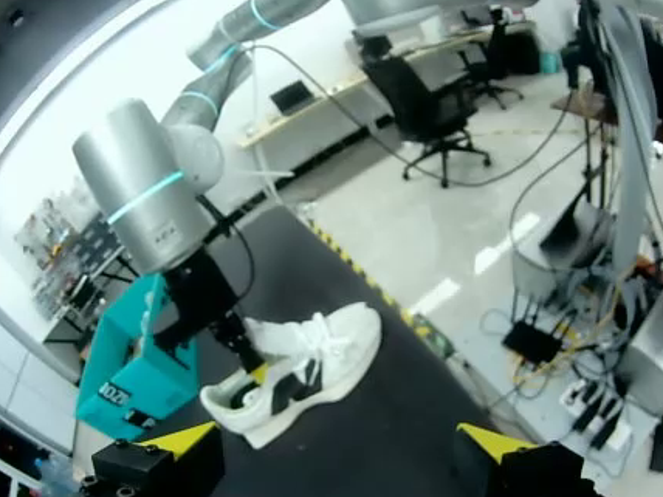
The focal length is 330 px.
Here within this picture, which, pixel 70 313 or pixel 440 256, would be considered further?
pixel 70 313

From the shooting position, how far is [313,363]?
0.43m

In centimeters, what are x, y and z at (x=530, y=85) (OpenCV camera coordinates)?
(230.6, -206.9, 304.7)

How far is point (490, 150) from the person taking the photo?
2.25 meters

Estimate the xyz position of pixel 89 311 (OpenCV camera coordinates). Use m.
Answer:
(-2.202, 0.466, 2.332)

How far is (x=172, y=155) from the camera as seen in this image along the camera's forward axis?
1.037 feet

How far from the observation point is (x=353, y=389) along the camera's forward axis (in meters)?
0.44

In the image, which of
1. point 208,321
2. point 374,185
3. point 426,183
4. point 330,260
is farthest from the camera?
point 374,185

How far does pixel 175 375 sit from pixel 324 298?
1.119 ft

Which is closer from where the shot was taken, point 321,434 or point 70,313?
point 321,434

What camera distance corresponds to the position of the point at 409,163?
241.9cm

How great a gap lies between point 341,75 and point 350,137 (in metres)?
0.75

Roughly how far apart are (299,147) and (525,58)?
3.22m

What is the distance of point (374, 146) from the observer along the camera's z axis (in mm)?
3293

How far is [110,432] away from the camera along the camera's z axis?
534 mm

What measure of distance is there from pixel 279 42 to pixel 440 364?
132.45 inches

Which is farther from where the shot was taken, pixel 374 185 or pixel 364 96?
pixel 364 96

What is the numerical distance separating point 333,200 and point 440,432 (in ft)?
8.11

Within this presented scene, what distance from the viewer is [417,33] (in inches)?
126.27

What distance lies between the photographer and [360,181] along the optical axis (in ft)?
9.07

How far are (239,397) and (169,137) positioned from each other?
0.39 m

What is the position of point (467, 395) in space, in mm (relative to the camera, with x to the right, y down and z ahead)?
(172, 180, 356)

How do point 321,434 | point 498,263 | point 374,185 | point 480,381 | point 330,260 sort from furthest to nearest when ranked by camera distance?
point 374,185 → point 498,263 → point 480,381 → point 330,260 → point 321,434
